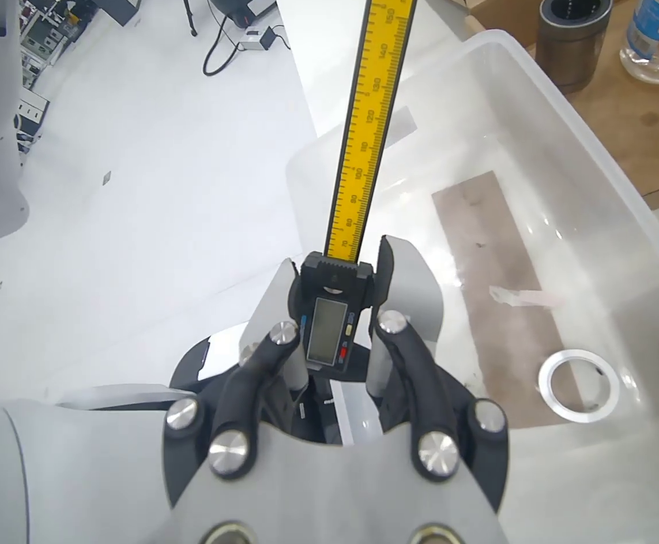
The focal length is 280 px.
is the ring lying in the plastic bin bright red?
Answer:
No, it's white.
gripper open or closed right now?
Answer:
Closed on an object.
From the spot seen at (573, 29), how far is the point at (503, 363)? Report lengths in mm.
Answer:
~258 mm
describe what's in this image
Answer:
A robot gripper holds a digital caliper with a yellow scale beside a translucent plastic bin containing a white ring, with a white floor and some equipment in the background.
